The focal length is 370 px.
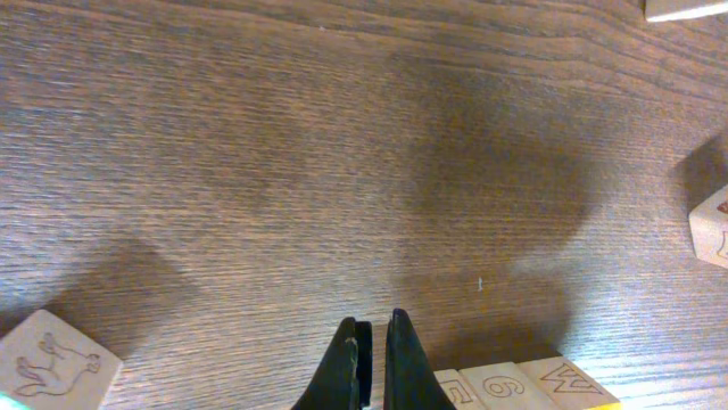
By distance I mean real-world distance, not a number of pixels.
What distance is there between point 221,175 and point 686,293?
239mm

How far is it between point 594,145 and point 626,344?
0.113 metres

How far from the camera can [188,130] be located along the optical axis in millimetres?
110

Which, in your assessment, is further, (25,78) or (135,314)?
(135,314)

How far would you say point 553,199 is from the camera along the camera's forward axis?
0.155m

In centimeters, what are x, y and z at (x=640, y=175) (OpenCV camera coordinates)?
(12.7, -1.4, 16.7)

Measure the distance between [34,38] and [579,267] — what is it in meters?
0.212

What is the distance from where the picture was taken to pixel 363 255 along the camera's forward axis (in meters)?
0.136

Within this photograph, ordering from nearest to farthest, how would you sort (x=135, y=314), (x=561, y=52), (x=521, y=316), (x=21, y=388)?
1. (x=21, y=388)
2. (x=135, y=314)
3. (x=561, y=52)
4. (x=521, y=316)

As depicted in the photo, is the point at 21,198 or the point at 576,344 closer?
the point at 21,198

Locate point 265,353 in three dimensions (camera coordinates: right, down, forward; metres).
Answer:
(-0.036, 0.054, 0.135)

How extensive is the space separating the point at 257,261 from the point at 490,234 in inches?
3.60

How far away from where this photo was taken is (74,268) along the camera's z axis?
11.0cm

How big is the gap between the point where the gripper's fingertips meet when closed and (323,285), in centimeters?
4.2

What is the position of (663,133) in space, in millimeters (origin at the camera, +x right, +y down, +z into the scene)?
(135, -33, 165)

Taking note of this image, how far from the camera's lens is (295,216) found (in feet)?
0.412

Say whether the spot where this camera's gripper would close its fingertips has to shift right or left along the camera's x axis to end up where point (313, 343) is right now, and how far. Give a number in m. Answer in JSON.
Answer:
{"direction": "left", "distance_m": 0.018}

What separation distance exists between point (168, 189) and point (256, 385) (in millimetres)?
78

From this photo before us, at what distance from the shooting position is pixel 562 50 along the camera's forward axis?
14.0 cm

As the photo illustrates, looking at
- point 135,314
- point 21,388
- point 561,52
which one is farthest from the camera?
point 561,52

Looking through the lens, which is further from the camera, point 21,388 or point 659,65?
point 659,65

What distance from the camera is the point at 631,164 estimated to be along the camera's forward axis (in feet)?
0.538

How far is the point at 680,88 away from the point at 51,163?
0.782 ft

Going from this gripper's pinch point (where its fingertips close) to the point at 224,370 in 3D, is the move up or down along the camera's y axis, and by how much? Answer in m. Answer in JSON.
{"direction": "down", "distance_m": 0.025}

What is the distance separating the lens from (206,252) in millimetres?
120

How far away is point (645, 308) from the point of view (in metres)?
0.190

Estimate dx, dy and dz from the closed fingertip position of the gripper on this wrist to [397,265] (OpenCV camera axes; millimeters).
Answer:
(14, -11, 46)
